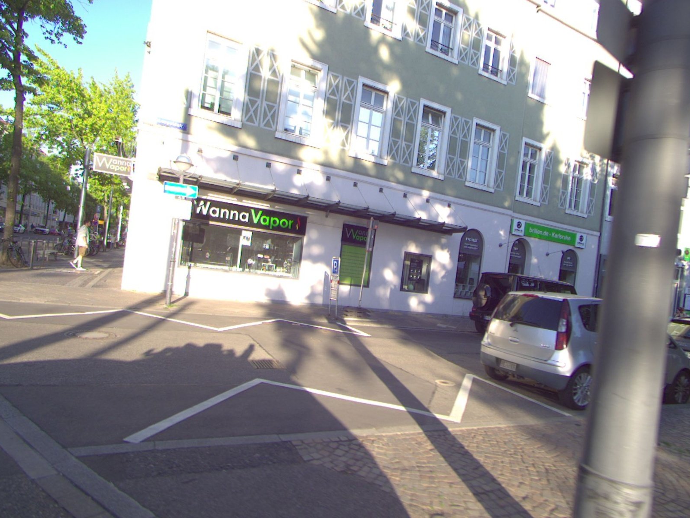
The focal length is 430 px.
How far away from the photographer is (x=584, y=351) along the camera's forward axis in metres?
5.75

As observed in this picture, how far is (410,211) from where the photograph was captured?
16062mm

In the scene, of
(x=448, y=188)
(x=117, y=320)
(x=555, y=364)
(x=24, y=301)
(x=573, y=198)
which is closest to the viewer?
(x=555, y=364)

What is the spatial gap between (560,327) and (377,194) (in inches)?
404

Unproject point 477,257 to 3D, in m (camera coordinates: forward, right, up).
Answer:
(18.09, 5.64, 0.04)

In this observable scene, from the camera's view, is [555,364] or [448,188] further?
[448,188]

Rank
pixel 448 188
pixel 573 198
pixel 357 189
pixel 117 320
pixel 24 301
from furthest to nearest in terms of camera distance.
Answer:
pixel 573 198 → pixel 448 188 → pixel 357 189 → pixel 24 301 → pixel 117 320

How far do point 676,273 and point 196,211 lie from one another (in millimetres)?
12427

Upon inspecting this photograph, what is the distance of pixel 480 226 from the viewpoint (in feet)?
57.4

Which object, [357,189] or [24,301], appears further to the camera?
[357,189]

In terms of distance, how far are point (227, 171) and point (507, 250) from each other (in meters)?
11.9

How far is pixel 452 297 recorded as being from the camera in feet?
55.8

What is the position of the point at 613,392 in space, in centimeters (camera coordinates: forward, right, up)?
(618, 397, -189)

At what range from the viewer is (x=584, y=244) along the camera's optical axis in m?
20.4

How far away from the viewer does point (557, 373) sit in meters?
5.68

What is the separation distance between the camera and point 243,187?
43.5ft

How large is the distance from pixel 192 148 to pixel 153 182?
4.89 ft

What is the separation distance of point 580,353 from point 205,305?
909 centimetres

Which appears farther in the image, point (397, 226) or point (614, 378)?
point (397, 226)

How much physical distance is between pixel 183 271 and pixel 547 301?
33.4 feet

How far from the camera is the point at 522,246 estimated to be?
63.1 feet

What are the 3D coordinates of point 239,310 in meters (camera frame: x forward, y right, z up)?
(11.61, -2.88, -1.35)

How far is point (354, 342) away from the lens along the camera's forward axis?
30.2 feet
